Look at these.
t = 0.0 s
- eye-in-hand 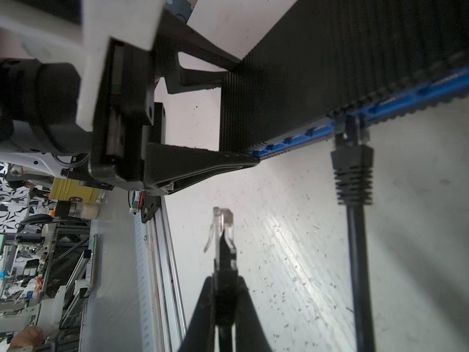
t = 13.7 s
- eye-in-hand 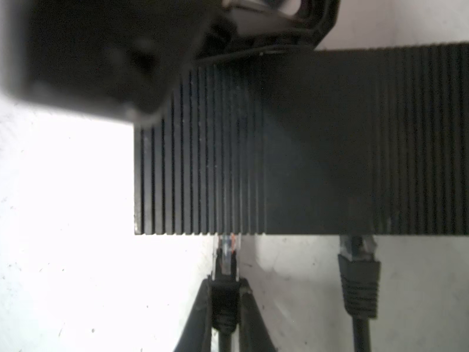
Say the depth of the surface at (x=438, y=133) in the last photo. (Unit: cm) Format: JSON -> {"value_cm": 7.3}
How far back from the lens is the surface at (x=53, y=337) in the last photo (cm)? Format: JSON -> {"value_cm": 10.2}
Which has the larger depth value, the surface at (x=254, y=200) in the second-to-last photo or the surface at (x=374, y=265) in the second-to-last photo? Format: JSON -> {"value": "surface at (x=254, y=200) in the second-to-last photo"}
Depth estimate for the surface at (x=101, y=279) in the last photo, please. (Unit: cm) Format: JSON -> {"value_cm": 10.1}
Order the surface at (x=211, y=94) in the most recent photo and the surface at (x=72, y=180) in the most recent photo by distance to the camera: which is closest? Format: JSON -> {"value": "surface at (x=211, y=94) in the most recent photo"}
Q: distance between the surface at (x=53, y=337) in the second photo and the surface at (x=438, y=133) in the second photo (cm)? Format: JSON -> {"value_cm": 19.6}
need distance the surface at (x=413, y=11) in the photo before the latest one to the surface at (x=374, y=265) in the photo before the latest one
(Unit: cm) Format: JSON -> {"value_cm": 13.3}
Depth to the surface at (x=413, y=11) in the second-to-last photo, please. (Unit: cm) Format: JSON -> {"value_cm": 6.6}
